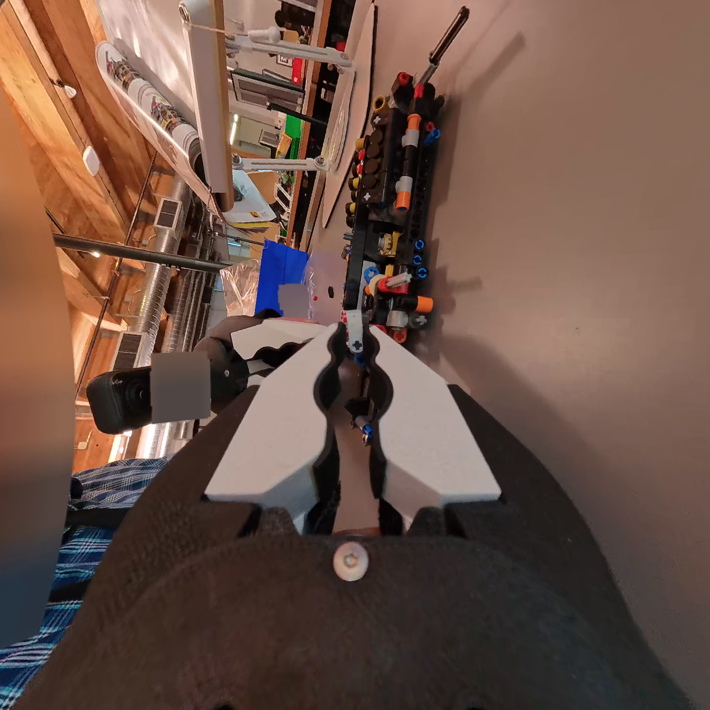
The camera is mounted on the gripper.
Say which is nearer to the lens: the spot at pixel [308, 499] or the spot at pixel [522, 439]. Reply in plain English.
The spot at pixel [308, 499] is in front.
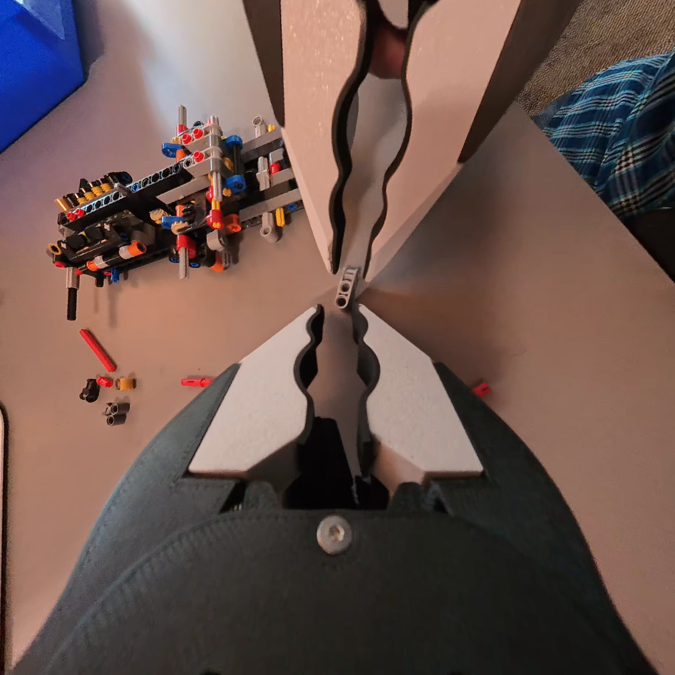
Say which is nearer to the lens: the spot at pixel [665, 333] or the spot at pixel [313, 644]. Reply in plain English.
The spot at pixel [313, 644] is in front.
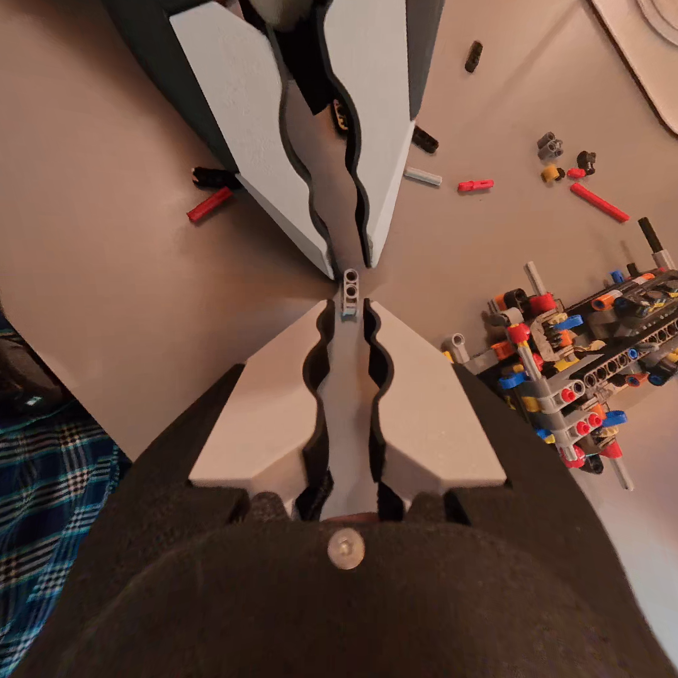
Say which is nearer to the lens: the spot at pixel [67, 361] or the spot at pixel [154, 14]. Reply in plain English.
The spot at pixel [154, 14] is in front.
